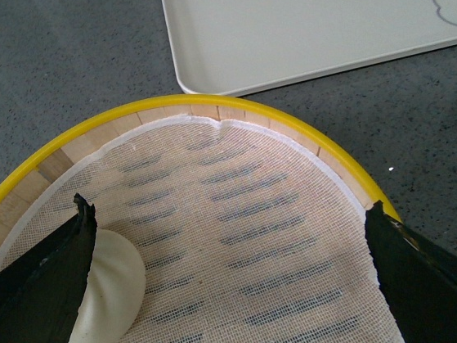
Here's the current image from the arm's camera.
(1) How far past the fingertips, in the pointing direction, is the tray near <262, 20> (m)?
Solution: ~0.29 meters.
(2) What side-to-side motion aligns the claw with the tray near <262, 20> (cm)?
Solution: 6 centimeters to the right.
